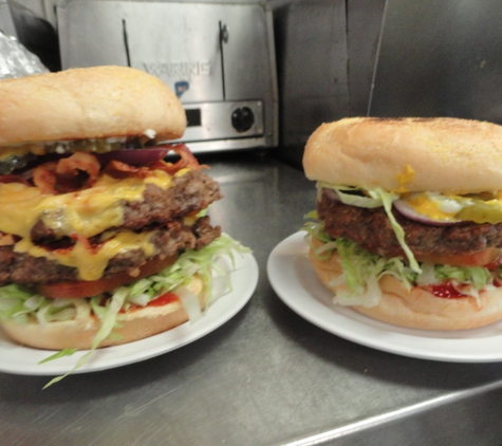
length (the tomato slice at pixel [100, 283]) (cm)	6.7
the beef patty at pixel [155, 205] → the tomato slice at pixel [100, 283] length (cm)	4.5
depth of the red onion slice at pixel [420, 217] (cm)	24.1
the beef patty at pixel [155, 205] distance from viewpoint (cm)	24.5
